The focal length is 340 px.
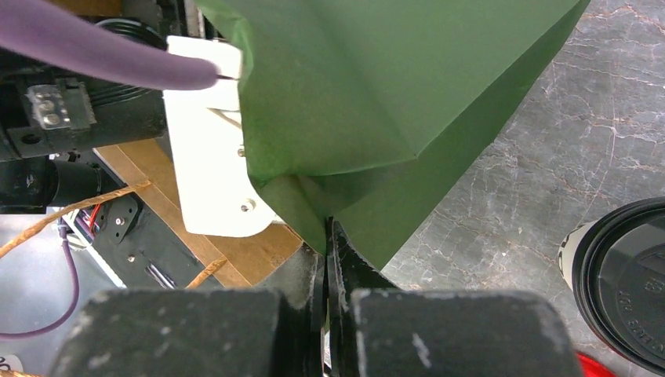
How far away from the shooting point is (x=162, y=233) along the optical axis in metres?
0.44

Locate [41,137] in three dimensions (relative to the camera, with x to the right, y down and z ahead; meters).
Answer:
(-0.117, -0.021, 0.136)

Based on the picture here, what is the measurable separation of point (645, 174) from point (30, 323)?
31.37 inches

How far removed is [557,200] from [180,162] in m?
0.29

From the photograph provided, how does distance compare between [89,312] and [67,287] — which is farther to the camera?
[67,287]

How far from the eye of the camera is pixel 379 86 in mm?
128

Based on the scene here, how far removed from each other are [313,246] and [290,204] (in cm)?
1.6

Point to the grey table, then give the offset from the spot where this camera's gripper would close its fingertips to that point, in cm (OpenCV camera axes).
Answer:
(533, 156), offset (17.5, -4.5, 13.9)

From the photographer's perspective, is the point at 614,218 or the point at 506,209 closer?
the point at 614,218

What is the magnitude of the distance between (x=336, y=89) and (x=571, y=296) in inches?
11.01

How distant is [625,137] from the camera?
26.6 cm

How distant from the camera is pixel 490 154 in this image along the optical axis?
0.30m

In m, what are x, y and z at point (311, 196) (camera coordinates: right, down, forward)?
(-0.007, 0.002, 0.118)

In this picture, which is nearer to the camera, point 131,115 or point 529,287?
point 131,115

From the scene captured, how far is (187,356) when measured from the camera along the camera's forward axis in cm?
3.0

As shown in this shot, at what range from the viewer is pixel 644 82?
264mm

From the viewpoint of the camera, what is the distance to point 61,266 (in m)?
0.51

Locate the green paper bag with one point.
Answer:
(376, 101)

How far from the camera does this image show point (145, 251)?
1.463 ft
